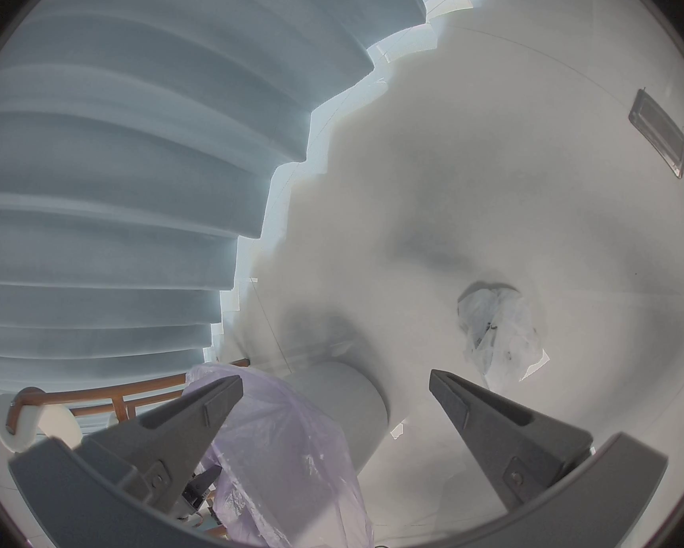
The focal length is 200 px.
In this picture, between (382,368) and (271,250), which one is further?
(271,250)

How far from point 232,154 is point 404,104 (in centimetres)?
36.1

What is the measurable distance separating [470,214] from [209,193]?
473 mm

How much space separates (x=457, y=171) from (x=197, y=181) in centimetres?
46.6

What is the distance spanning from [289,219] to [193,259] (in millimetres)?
279

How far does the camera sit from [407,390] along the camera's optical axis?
27.7 cm

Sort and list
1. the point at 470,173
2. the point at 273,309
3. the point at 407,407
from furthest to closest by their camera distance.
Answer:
the point at 273,309
the point at 407,407
the point at 470,173

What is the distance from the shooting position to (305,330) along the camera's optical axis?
417 millimetres

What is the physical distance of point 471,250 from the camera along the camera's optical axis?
23.7 cm

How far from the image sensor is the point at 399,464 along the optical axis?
10.49 inches

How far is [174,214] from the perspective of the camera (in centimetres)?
31.8

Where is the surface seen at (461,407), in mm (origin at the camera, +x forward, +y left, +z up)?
(63, -46, -51)

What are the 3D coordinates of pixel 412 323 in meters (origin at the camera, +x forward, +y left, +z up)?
(0.281, -0.101, -0.071)

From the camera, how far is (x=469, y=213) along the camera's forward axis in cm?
23.8

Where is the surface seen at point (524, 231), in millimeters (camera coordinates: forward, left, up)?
(195, -220, 52)

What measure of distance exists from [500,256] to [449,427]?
245mm

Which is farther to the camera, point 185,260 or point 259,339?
point 259,339

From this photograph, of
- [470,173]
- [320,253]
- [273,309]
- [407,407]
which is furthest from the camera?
[273,309]

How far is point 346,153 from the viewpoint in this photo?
373mm

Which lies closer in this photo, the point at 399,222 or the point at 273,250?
the point at 399,222

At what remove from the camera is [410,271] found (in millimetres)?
288

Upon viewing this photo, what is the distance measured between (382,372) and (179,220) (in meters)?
0.47

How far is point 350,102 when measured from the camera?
372 millimetres
